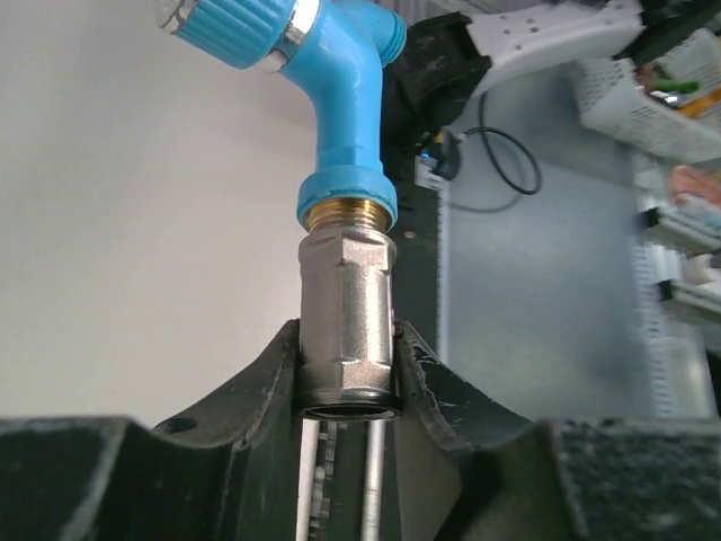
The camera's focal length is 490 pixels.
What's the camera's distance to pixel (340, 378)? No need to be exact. The camera is 11 centimetres from pixel (340, 378).
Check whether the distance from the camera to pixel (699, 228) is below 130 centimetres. yes
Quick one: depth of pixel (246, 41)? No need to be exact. 13 centimetres, roughly.
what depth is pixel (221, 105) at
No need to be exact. Approximately 48 centimetres.
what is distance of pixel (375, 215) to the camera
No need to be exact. The camera is 13 centimetres from pixel (375, 215).
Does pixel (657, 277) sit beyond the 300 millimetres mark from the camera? yes
